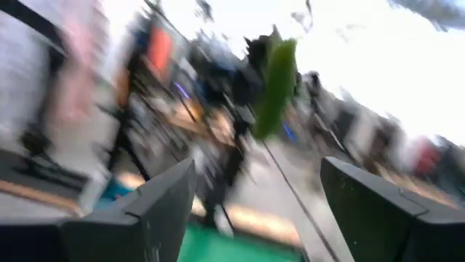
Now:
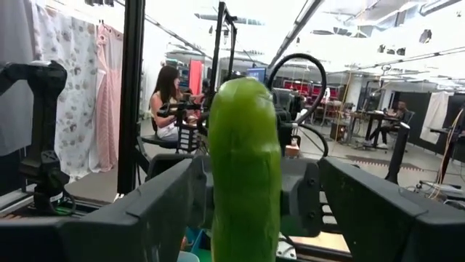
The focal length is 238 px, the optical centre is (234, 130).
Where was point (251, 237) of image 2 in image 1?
moved
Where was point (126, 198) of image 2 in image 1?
on the gripper
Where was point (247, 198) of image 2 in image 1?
moved
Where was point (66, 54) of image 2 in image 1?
out of view
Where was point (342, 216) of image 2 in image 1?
on the gripper
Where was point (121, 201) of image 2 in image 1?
on the gripper
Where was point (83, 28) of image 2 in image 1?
out of view
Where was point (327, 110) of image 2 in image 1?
hidden
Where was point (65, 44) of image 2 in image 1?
out of view
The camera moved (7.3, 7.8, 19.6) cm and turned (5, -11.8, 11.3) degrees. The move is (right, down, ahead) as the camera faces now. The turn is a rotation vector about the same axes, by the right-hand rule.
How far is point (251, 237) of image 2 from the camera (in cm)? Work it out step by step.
In image 1: it moved, so can't triangulate
Estimated depth ~ 12.9 cm
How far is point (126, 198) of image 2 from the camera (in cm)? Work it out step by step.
In image 1: it moves with the camera, so can't triangulate
Estimated depth ~ 6.8 cm
